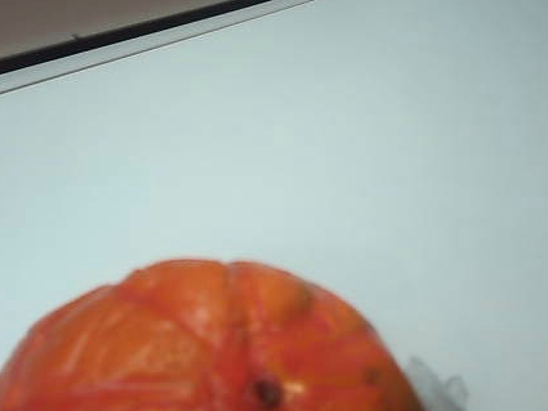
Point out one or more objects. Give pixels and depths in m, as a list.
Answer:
- orange-red fruit (208, 397): 0.074 m

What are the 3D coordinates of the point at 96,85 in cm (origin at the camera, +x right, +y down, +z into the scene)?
(-10.1, -6.8, 33.2)

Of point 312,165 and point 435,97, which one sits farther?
point 435,97

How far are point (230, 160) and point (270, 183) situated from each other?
0.084ft

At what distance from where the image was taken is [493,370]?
9.98 inches

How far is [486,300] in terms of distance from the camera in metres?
0.284

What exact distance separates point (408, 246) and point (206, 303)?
0.229 meters

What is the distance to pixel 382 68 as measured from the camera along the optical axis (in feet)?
1.449

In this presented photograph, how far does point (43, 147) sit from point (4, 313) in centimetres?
9.8

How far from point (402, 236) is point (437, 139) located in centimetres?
10.9

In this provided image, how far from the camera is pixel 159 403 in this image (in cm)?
7.2

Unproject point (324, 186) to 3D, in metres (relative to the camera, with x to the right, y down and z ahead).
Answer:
(0.027, -0.011, 0.318)

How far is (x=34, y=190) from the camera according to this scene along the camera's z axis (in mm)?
261

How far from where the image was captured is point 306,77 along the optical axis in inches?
15.81

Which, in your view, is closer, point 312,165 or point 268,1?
point 312,165

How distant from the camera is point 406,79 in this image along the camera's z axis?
0.439 metres

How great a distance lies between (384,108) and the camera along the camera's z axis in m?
0.397

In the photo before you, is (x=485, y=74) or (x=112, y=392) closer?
(x=112, y=392)
